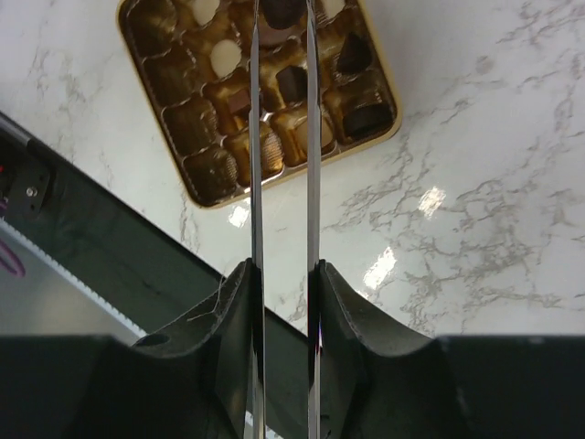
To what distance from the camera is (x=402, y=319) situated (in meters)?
0.324

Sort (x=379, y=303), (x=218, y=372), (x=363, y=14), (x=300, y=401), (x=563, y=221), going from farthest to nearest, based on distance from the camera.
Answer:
(x=300, y=401) > (x=379, y=303) > (x=563, y=221) > (x=363, y=14) > (x=218, y=372)

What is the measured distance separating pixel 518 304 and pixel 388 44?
0.235 meters

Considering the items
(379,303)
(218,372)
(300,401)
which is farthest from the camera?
(300,401)

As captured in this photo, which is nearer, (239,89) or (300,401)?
(239,89)

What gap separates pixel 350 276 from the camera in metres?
0.330

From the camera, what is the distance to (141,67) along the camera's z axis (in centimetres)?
28.8

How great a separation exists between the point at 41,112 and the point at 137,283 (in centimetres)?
22.0

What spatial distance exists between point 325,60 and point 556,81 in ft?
0.547

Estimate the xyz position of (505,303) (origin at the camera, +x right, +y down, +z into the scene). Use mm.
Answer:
(178, 69, 295)

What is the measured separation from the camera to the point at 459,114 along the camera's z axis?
27.5 cm

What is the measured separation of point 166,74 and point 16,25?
0.221 metres

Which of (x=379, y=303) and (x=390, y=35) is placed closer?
(x=390, y=35)

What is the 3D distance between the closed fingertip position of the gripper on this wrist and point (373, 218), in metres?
0.181

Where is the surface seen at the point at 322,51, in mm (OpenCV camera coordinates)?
(25, -132, 278)

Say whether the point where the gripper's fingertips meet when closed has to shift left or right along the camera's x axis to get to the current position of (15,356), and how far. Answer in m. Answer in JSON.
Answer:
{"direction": "left", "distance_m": 0.024}

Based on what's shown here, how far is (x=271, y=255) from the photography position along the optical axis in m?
0.349

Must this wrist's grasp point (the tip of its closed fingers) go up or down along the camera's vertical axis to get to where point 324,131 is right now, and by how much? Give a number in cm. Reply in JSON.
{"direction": "up", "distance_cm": 9.3}

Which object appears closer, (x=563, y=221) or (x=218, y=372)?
(x=218, y=372)

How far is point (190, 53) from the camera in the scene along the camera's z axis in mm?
291

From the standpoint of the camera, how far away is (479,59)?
0.264m

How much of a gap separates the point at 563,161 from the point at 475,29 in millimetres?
117

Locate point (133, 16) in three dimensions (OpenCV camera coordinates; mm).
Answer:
(-128, -166, 289)

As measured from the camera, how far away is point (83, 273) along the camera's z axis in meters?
0.421

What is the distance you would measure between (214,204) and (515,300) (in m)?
0.260

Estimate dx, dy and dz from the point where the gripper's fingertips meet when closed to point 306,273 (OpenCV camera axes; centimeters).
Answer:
(1.7, 3.1, 19.8)

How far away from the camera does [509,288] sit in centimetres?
29.1
